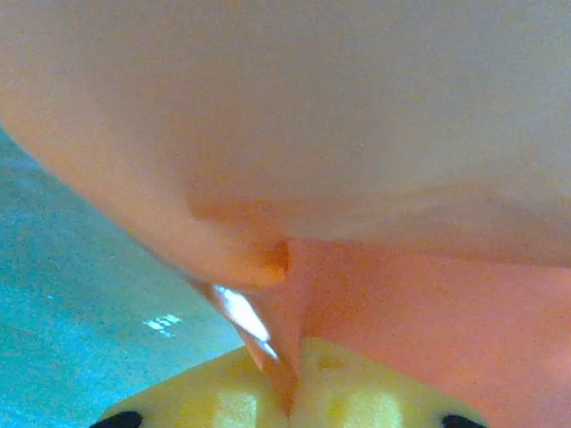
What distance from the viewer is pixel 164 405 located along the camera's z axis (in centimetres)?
6.8

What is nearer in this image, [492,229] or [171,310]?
[171,310]

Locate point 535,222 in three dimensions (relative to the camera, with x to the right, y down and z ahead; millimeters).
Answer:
(63, 2, 120)

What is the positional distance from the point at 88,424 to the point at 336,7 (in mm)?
96

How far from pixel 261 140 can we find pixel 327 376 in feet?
0.13

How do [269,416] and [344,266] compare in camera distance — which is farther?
[344,266]

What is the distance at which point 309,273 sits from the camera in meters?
0.10

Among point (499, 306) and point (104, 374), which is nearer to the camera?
point (104, 374)

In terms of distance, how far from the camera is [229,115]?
77 mm

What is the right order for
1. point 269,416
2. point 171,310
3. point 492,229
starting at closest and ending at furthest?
point 269,416
point 171,310
point 492,229

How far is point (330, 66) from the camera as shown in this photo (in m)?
0.08

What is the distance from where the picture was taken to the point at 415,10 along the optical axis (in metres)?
0.08

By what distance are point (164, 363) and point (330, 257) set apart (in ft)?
0.14

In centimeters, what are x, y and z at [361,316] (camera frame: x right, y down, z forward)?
(1.7, 2.3, 10.8)

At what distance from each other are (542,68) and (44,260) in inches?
4.02

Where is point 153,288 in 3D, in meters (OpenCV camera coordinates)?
(-0.025, 0.014, 0.091)

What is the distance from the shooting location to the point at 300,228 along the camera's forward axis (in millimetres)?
93

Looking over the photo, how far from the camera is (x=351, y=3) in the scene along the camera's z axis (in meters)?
0.07

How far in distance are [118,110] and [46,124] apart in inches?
0.41

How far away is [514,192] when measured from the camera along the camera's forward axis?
0.367 feet

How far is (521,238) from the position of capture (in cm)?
12.2

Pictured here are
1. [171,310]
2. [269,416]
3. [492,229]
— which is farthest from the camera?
[492,229]

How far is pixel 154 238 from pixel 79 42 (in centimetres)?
3.5
